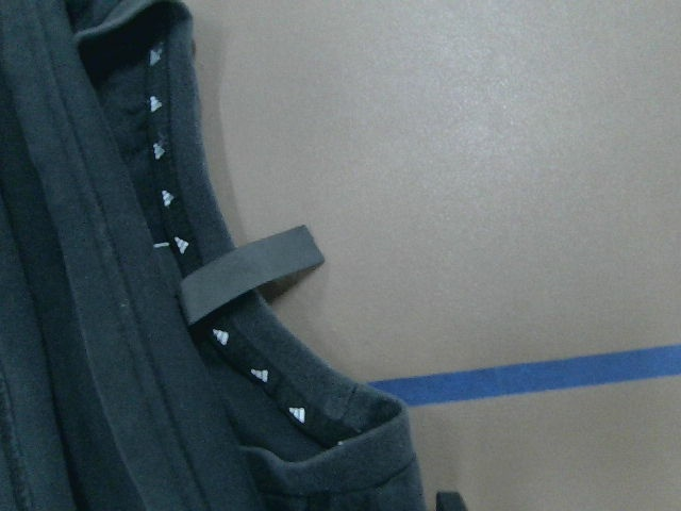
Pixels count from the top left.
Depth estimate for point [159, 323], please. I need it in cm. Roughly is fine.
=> Roughly 16cm.
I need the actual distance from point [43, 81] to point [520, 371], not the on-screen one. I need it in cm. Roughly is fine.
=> It's about 20cm.
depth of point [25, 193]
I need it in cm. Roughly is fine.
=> It's roughly 18cm from the lens.
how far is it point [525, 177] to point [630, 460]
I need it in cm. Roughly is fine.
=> That's roughly 10cm.
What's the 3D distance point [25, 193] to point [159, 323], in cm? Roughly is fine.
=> My estimate is 7cm.
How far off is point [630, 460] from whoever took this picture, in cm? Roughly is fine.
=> The depth is 16cm.
